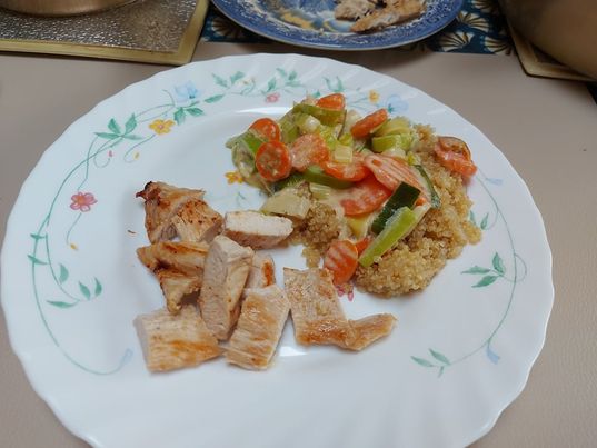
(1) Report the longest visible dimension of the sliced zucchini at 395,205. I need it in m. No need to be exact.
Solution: approximately 0.03 m
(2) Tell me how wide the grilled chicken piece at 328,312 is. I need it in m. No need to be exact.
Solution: approximately 0.03 m
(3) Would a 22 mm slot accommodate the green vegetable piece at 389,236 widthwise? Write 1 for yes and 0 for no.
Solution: 1
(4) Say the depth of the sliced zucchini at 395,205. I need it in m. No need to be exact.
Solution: approximately 0.40 m
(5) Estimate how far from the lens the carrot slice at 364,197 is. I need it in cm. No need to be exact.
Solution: approximately 41 cm
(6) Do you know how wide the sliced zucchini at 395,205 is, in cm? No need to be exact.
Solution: approximately 1 cm
